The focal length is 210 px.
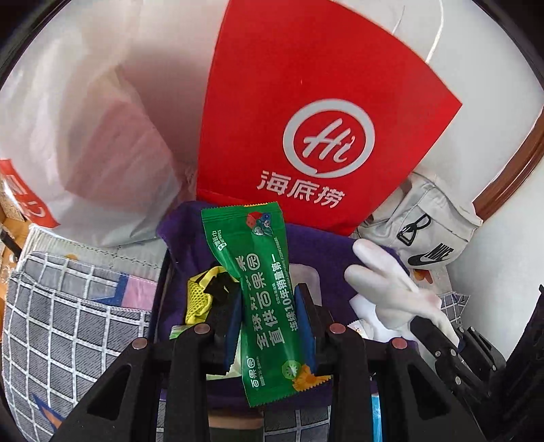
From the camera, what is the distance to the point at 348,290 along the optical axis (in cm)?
27.3

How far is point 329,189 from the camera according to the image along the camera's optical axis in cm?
21.7

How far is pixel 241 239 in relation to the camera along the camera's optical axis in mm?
122

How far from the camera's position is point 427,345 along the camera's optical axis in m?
0.110

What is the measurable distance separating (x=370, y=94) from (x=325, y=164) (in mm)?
82

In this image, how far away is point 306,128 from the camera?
157 millimetres

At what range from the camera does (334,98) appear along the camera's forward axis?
131mm

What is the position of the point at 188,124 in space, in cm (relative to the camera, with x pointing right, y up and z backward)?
(-10.9, 15.2, -23.9)

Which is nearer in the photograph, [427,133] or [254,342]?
[254,342]

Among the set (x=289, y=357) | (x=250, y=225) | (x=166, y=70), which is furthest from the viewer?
(x=166, y=70)

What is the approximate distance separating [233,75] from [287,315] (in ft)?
0.545

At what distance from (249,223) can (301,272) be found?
136 millimetres

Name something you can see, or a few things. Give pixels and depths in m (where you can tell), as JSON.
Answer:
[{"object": "grey checked bed cover", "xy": [68, 323]}, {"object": "purple soft cloth", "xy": [326, 252], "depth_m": 0.282}]

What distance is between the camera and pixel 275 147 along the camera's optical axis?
6.87 inches

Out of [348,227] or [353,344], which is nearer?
[353,344]

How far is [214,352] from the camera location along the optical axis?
67 millimetres

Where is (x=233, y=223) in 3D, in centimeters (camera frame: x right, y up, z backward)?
(-2.1, 0.8, -12.4)

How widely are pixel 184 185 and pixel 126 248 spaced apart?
0.107m
